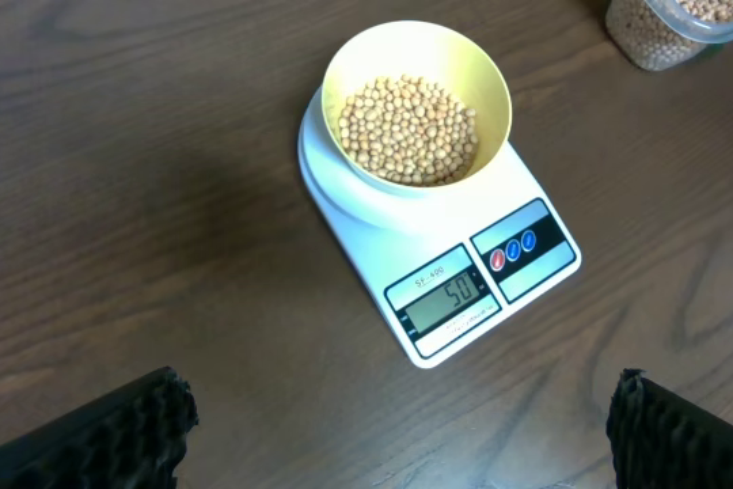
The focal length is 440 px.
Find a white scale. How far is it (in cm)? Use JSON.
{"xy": [458, 253], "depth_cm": 31.3}
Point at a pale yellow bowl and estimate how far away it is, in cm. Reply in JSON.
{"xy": [411, 48], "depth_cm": 30.3}
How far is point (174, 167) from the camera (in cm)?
32.8
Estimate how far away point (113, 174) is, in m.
0.320
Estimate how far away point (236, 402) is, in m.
0.287
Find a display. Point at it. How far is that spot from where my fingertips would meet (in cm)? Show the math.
Where the fingertips would meet: at (401, 401), depth ≈ 9.5 cm
Display: at (454, 292), depth ≈ 30.7 cm
Forward = object depth − fingertip depth = 30.7 − 9.5 = 21.2 cm
Right of the fingertips ≈ 3.4 cm
Down from the fingertips ≈ 0.0 cm
Total distance = √(forward² + right² + down²) = √(21.2² + 3.4² + 0.0²) = 21.5 cm
